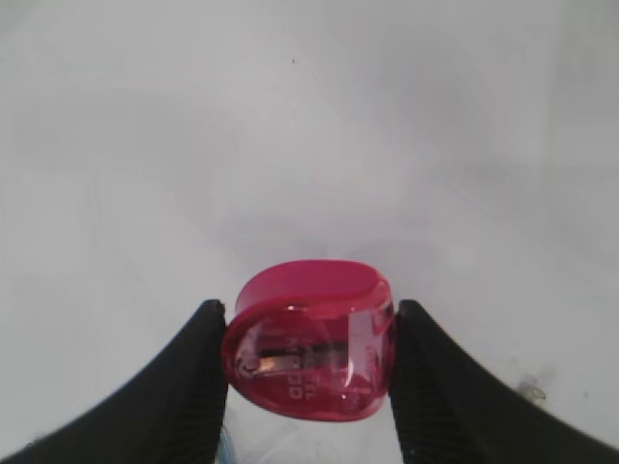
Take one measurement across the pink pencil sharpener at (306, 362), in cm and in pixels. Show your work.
Real size ≈ 3.7 cm
Opposite edges: (304, 419), (312, 260)
Size in the image = sqrt((312 - 304)^2 + (419 - 260)^2) = 159 px
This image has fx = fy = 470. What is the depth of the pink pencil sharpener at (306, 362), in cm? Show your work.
Distance = focal length * real size / size in the image = 470 * 3.7 / 159 = 10.9 cm
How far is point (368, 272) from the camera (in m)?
0.111
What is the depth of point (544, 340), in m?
0.179
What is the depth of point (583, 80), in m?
0.155
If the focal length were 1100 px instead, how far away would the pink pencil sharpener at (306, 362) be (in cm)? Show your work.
Distance = focal length * real size / size in the image = 1100 * 3.7 / 159 = 25.6 cm
